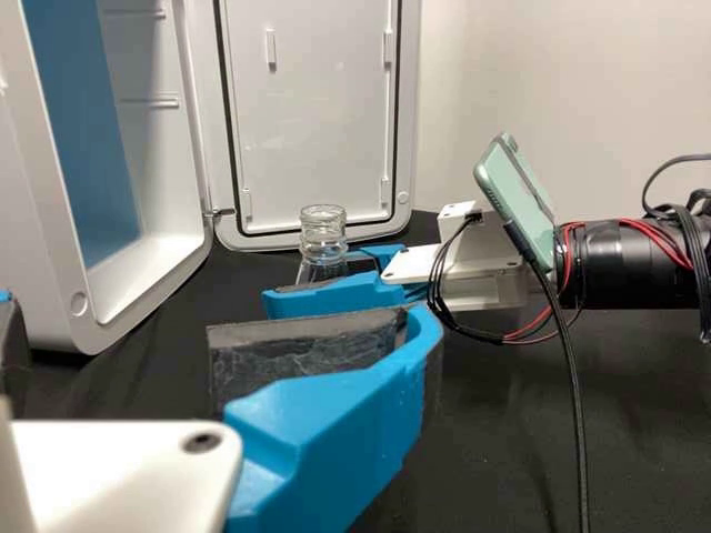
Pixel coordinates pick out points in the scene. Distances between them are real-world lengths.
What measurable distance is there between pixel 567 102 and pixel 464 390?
476 mm

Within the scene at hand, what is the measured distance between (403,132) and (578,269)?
391 millimetres

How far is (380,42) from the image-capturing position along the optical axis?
0.601m

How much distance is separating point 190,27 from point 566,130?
0.496 meters

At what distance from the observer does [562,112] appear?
0.686 meters

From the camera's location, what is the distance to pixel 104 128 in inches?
21.24

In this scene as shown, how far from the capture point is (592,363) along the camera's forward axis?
42.5cm

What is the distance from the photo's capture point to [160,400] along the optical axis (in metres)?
0.379

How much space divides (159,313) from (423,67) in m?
0.498

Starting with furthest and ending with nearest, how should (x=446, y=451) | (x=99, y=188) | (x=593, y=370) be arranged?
(x=99, y=188) → (x=593, y=370) → (x=446, y=451)

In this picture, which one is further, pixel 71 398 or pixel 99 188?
pixel 99 188

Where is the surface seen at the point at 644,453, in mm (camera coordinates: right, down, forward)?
(192, 123, 332)

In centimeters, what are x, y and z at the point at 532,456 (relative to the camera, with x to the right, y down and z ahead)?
(11.7, 12.4, 32.8)

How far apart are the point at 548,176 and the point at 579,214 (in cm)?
7.3

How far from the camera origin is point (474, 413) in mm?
367

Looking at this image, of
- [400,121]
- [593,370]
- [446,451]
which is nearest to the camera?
[446,451]

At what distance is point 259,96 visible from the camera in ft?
1.910

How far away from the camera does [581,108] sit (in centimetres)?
67.6

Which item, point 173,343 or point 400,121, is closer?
point 173,343

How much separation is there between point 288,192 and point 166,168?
0.147m

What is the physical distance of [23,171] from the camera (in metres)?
0.337

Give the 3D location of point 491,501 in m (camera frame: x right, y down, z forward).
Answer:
(0.082, 0.138, 0.297)

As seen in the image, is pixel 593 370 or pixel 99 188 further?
pixel 99 188
